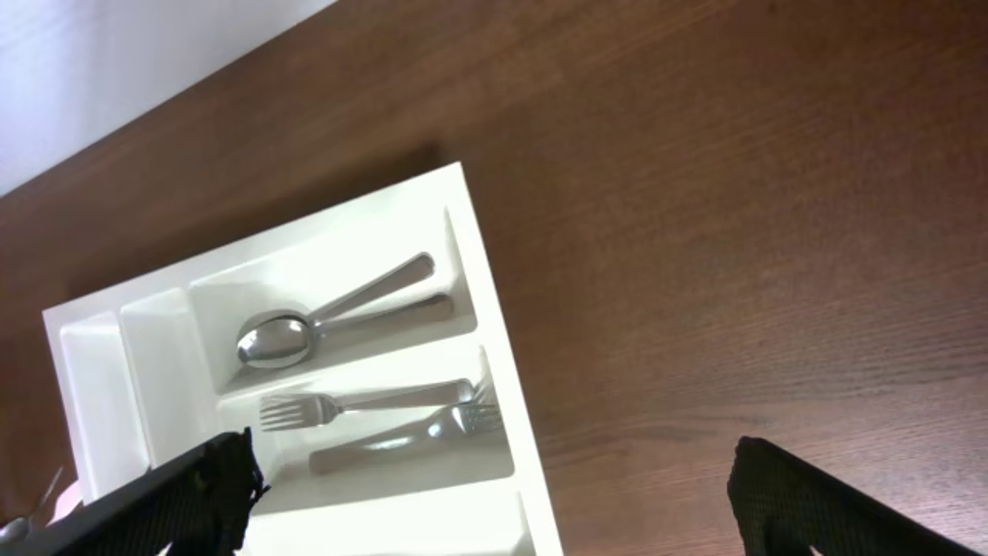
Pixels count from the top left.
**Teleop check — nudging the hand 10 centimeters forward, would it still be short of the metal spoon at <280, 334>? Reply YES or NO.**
YES

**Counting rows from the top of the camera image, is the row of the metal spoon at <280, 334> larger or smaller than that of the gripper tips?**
The row number is smaller for the metal spoon at <280, 334>.

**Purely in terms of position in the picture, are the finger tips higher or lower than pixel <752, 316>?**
In the picture, the finger tips appear lower than pixel <752, 316>.

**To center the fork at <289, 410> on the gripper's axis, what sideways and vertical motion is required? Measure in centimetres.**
To line the gripper up with the fork at <289, 410> in its own frame, it should move 17.6 centimeters to the left and 21.4 centimeters down.

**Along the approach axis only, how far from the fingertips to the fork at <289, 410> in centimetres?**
Still 27.3 centimeters.

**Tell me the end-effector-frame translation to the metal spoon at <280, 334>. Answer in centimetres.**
Move the gripper 18.0 centimeters to the left, 15.0 centimeters down and 29.3 centimeters forward.

